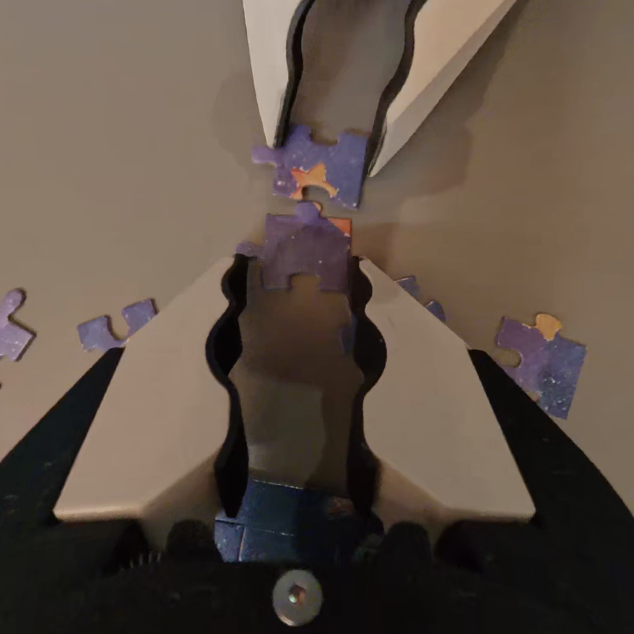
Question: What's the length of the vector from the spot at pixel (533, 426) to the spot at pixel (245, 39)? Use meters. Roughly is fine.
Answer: Just about 0.17 meters.

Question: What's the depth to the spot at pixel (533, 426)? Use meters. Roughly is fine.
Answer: The depth is 0.08 meters.

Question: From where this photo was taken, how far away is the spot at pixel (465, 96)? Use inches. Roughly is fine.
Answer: About 6 inches.

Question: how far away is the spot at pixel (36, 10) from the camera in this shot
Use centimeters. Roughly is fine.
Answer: Its depth is about 16 centimeters.

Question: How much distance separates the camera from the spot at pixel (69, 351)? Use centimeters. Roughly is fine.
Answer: Approximately 14 centimeters.

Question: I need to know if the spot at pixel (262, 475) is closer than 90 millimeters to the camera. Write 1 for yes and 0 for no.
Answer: 0

